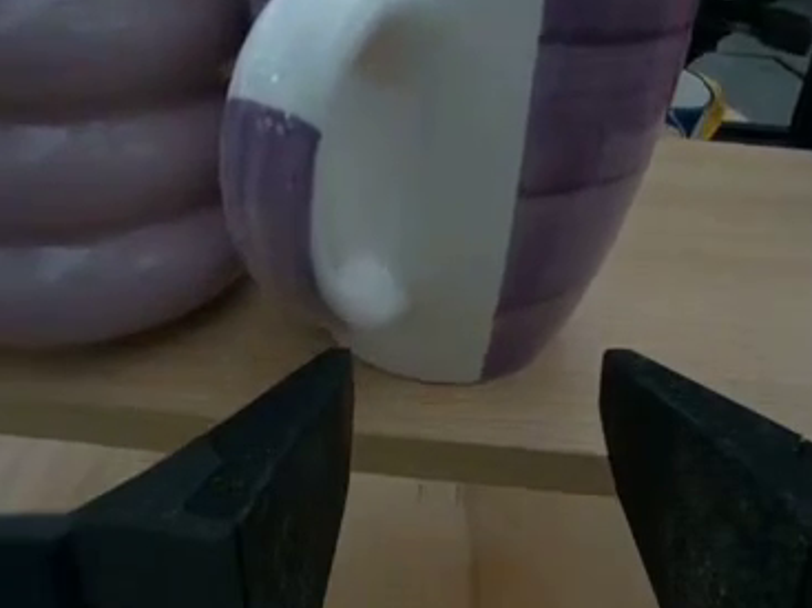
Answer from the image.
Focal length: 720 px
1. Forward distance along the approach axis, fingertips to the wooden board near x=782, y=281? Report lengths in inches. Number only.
4.0
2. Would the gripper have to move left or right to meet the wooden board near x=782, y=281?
right
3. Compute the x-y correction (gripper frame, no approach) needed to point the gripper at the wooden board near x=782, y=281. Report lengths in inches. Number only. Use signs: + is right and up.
(3.8, -0.9)
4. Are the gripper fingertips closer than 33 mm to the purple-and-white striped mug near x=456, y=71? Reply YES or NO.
NO.
